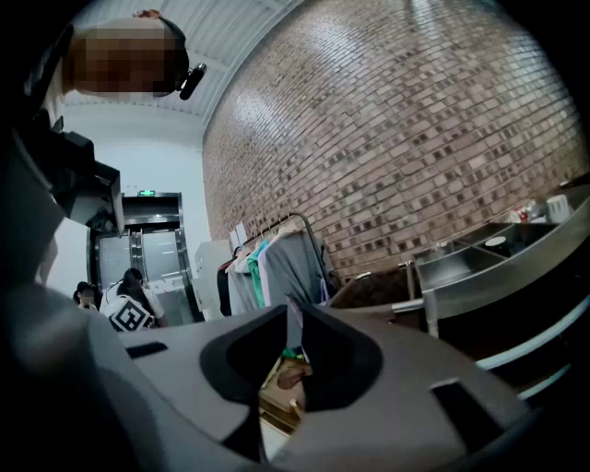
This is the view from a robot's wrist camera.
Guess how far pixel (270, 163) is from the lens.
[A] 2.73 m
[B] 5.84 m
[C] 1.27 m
C

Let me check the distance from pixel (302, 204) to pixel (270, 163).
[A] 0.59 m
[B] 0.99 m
A

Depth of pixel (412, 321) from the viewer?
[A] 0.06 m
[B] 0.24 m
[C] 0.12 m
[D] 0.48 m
B

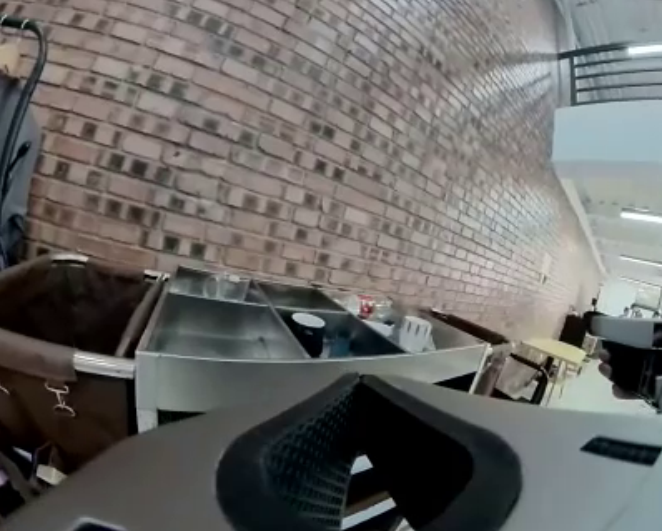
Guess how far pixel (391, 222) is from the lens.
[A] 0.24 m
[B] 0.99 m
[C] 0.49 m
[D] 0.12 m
B

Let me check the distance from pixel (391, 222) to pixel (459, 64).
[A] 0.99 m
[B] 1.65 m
A

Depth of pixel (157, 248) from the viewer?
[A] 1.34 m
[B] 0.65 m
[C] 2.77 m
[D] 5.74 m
B

